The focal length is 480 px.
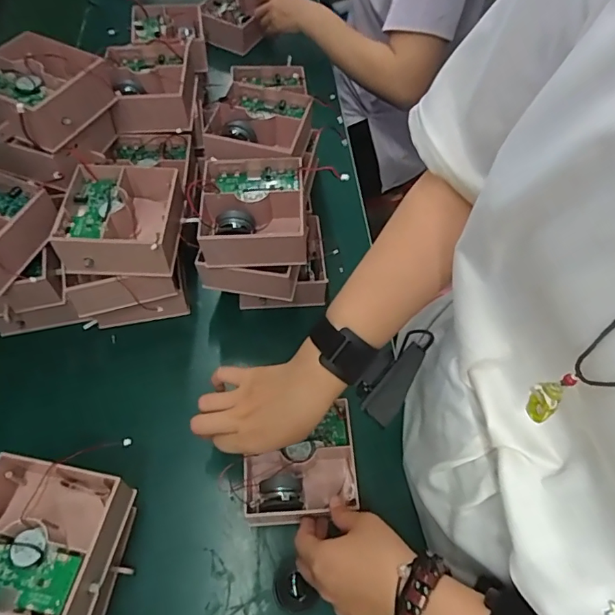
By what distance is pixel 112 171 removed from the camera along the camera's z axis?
480 millimetres

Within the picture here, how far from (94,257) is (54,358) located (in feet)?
1.755

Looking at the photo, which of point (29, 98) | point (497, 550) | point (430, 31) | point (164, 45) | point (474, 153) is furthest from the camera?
point (430, 31)

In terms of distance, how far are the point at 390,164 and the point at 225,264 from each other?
58.1 cm

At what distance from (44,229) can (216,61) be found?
0.494 meters

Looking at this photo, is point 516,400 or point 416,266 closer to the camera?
point 516,400

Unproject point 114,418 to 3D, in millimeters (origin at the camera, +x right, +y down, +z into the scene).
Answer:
(-196, 112, 494)

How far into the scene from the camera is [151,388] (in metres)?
0.515

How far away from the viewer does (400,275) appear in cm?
36.8

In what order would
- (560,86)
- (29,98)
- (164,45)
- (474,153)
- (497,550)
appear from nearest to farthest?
(560,86) < (474,153) < (497,550) < (29,98) < (164,45)

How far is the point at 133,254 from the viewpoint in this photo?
44.7 cm

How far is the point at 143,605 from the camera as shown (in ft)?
1.362

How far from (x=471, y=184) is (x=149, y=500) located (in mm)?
401

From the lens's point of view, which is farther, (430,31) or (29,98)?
(430,31)

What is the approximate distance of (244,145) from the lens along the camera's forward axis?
49.7cm

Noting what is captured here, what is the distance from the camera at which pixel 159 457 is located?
49.2 cm

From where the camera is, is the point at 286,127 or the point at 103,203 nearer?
the point at 103,203

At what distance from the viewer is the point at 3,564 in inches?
13.94

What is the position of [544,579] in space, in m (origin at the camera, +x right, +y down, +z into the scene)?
(0.126, 0.144, 0.260)

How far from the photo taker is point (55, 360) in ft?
2.910

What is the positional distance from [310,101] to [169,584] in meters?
0.503

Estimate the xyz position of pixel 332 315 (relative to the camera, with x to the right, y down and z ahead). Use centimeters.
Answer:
(2.0, 0.5, 38.2)

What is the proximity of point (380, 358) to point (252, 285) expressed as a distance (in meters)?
0.179
